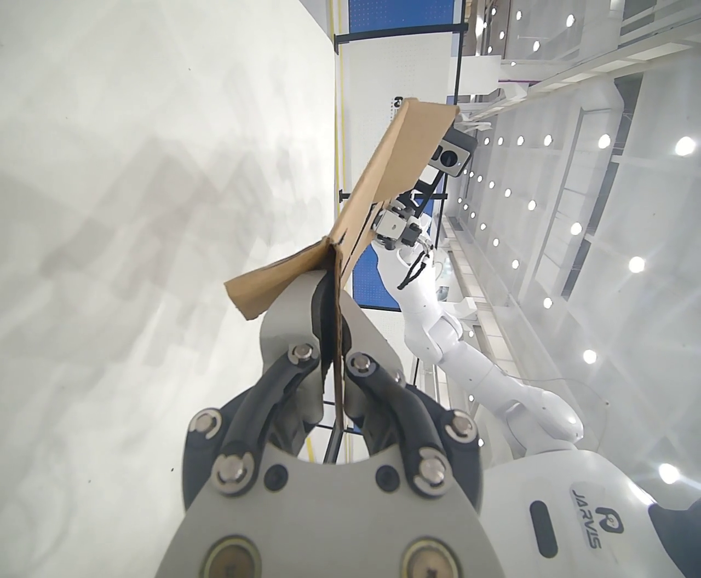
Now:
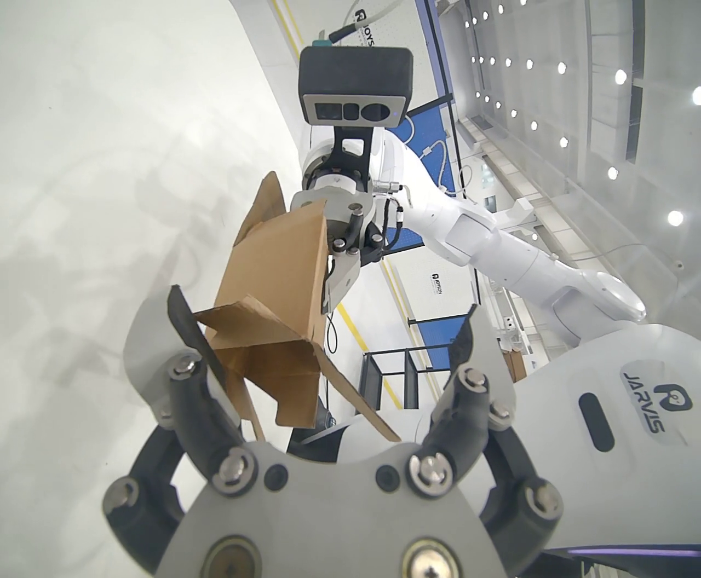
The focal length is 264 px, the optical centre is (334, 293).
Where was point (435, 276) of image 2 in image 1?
hidden
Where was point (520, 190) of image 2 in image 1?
[470, 290]
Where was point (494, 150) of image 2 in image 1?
[458, 249]
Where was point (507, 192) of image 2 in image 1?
[460, 288]
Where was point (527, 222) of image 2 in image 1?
[469, 319]
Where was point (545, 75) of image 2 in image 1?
[517, 206]
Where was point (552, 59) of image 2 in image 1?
[527, 195]
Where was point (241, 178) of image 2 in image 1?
[292, 204]
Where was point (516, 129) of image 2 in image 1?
[480, 240]
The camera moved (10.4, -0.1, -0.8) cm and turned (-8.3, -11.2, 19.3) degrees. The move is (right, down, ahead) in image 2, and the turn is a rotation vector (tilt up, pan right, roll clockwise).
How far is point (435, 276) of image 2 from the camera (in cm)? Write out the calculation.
In image 1: hidden, so can't triangulate
Depth: about 358.9 cm
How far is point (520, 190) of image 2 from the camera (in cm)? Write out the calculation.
In image 1: (470, 290)
Lens distortion: too large to triangulate
Depth: about 503.3 cm
